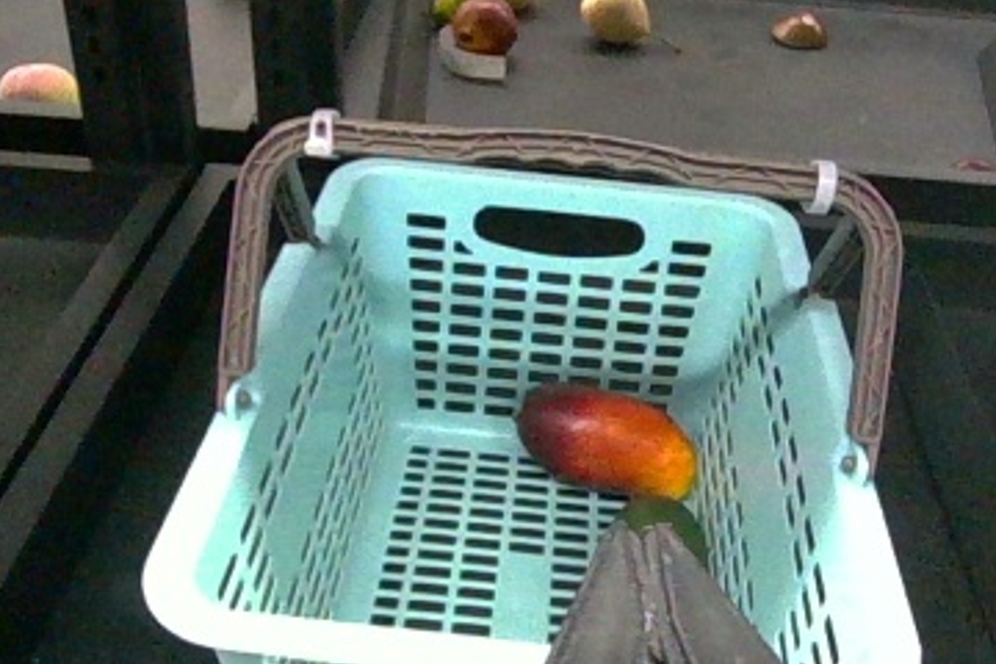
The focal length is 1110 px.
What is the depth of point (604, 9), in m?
1.412
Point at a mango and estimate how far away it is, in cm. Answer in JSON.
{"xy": [607, 444], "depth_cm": 70.1}
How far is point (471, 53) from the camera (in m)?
1.326
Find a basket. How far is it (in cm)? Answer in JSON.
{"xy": [842, 626], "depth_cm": 44.0}
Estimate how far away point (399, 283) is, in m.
0.718
